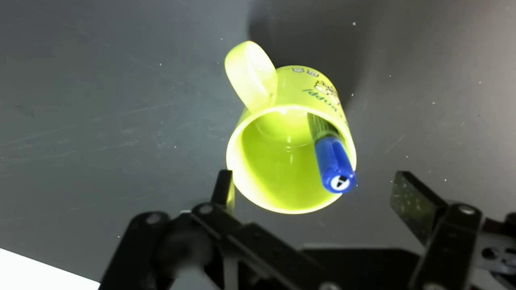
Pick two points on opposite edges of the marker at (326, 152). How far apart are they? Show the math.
Physical size ≈ 1.6 cm
Endpoints: (315, 155), (344, 149)
Size in pixels = sqrt((344 - 315)^2 + (155 - 149)^2) = 30 px
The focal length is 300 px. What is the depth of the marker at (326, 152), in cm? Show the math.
Depth = focal length * physical size / size in pixels = 300 * 1.6 / 30 = 16.0 cm
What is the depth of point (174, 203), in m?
0.362
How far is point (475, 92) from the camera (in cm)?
25.1
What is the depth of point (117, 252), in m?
0.091
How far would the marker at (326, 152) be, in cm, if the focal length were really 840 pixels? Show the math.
Depth = focal length * physical size / size in pixels = 840 * 1.6 / 30 = 44.8 cm
